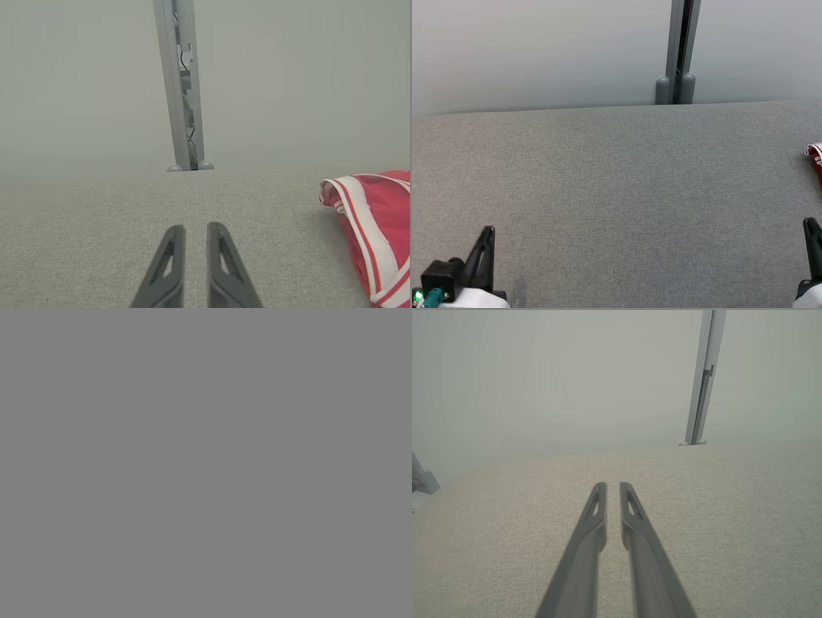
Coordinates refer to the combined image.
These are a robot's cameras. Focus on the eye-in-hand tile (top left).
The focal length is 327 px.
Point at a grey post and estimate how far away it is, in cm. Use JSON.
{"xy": [172, 74], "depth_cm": 68.6}
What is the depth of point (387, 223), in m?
0.270
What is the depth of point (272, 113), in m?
0.717
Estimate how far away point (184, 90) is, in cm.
70.8
